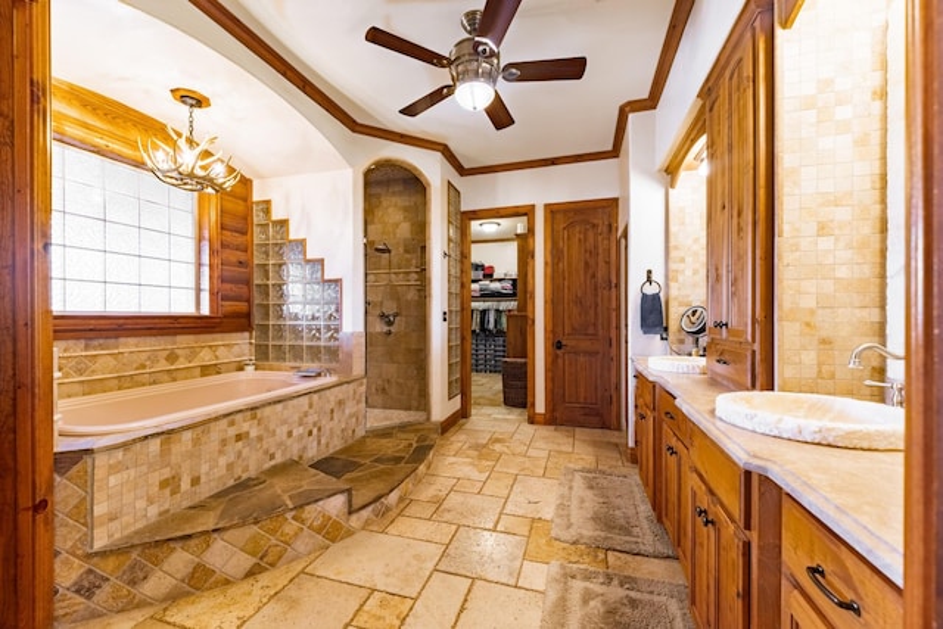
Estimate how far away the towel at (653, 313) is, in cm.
285.0
